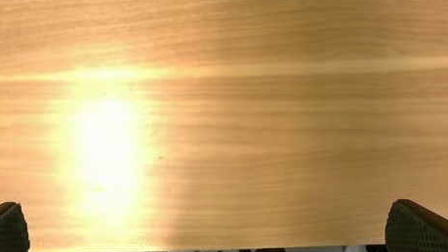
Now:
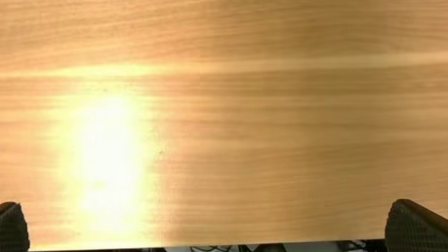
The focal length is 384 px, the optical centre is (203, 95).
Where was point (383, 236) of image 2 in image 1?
[384, 240]
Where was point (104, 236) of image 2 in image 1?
[104, 241]
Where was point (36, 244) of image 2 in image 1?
[35, 248]
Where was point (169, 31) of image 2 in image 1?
[169, 34]
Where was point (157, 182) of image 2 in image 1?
[157, 187]
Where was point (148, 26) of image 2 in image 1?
[148, 29]
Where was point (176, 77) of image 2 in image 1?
[176, 81]
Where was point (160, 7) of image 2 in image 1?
[160, 9]
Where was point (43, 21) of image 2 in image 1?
[40, 23]
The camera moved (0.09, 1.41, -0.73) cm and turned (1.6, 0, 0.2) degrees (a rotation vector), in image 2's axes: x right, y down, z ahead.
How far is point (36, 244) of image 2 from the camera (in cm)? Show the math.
Match in image 1: (35, 248)
Lens distortion: small
Without the rotation = (35, 248) rotated by (-1.6, 0, -0.2) degrees = (34, 261)
Disparity in y = 261 − 244 = 17 px
Pixels from centre = 261 − 95 = 166 px
Depth = (focal length × move down − pixels from centre × move ahead) ÷ disparity = (384 × 1.41 − 166 × (-0.73)) ÷ 17 = (541.44 − (-121.18)) ÷ 17 = 662.62 ÷ 17 = 39.0 cm
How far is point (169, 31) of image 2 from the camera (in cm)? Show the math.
Match in image 1: (169, 34)
Lens distortion: small
Without the rotation = (169, 34) rotated by (-1.6, 0, -0.2) degrees = (169, 45)
Disparity in y = 45 − 31 = 14 px
Pixels from centre = 45 − 95 = -50 px
Depth = (focal length × move down − pixels from centre × move ahead) ÷ disparity = (384 × 1.41 − (-50) × (-0.73)) ÷ 14 = (541.44 − 36.5) ÷ 14 = 504.94 ÷ 14 = 36.1 cm
